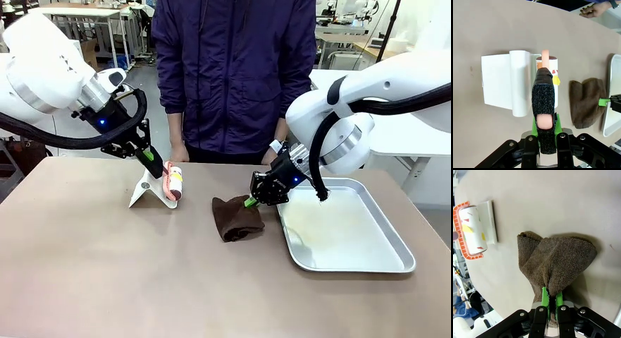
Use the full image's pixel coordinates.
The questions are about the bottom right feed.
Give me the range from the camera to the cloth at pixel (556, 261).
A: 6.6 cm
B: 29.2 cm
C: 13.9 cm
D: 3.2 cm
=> C
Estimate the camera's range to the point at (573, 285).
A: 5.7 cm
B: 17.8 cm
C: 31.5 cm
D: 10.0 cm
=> B
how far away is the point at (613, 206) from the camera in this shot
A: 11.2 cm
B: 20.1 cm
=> A
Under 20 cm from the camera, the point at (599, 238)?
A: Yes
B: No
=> A
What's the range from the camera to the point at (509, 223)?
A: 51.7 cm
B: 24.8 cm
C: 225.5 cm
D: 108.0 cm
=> B
